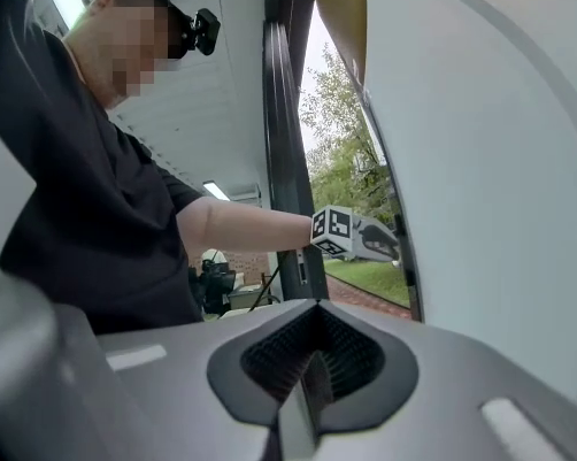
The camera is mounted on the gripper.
Quick one: depth of pixel (x=189, y=76)? [feet] A rough figure will do.
Answer:
around 4 feet
how much behind pixel (x=302, y=289) is pixel (x=249, y=147)
[feet] A rough figure will do.
Answer:
around 7 feet
I want the one farther from the camera, pixel (x=284, y=193) or pixel (x=249, y=141).
Answer:
pixel (x=249, y=141)
Could you check which is nearer to the camera, pixel (x=236, y=309) or pixel (x=306, y=210)?
Answer:
pixel (x=306, y=210)
Give the 3D distance separating pixel (x=236, y=309) and pixel (x=249, y=141). [feet] A rough figure will do.
Answer:
around 7 feet
How long would a straight line from pixel (x=302, y=289) to pixel (x=249, y=147) be? [feet] A rough figure will do.
Answer:
around 9 feet
Pixel (x=306, y=210) to pixel (x=189, y=76), how far? [feet] A rough figure will do.
Answer:
around 6 feet
